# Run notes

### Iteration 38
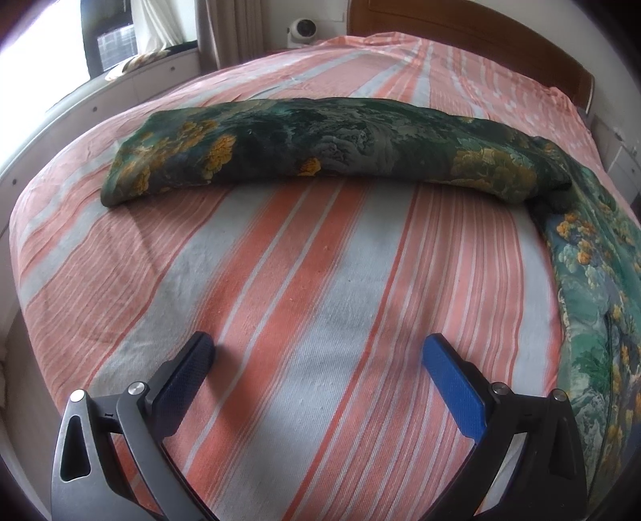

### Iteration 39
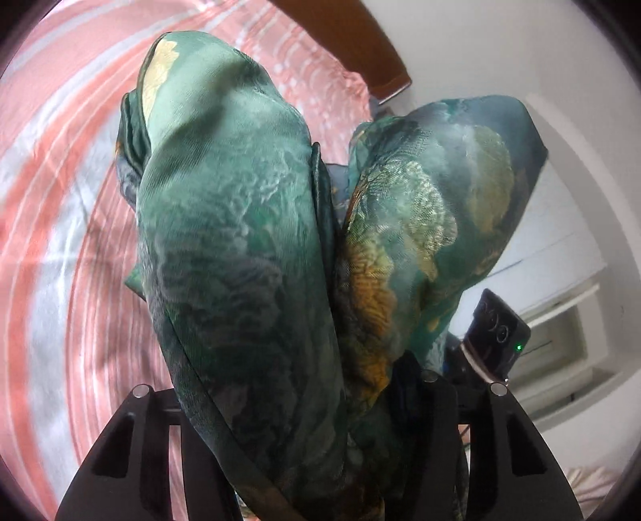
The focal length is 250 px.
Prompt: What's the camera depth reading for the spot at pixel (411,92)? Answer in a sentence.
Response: It's 171.0 cm away.

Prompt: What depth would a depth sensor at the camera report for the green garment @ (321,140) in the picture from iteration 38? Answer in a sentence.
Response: The green garment @ (321,140) in the picture from iteration 38 sits about 12.7 cm away.

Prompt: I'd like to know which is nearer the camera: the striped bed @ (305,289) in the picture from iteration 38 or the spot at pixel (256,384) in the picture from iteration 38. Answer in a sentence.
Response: The spot at pixel (256,384) in the picture from iteration 38 sits closer.

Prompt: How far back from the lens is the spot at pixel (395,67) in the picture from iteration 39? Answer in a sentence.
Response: It's about 137.8 cm away.

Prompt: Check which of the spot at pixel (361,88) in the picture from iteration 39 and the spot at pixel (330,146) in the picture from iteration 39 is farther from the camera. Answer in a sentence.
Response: The spot at pixel (361,88) in the picture from iteration 39 is more distant.

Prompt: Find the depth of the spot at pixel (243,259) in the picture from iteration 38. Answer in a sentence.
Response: I'd estimate 12.4 cm.

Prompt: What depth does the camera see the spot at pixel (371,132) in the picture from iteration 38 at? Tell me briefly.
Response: Around 13.2 cm.

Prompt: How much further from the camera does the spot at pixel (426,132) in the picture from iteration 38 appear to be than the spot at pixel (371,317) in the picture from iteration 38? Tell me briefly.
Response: 2.8 cm.

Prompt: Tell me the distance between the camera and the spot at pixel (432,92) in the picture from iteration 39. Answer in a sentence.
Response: It's roughly 168.8 cm from the lens.

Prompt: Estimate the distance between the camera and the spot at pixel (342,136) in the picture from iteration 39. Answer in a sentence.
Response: It's 89.0 cm away.

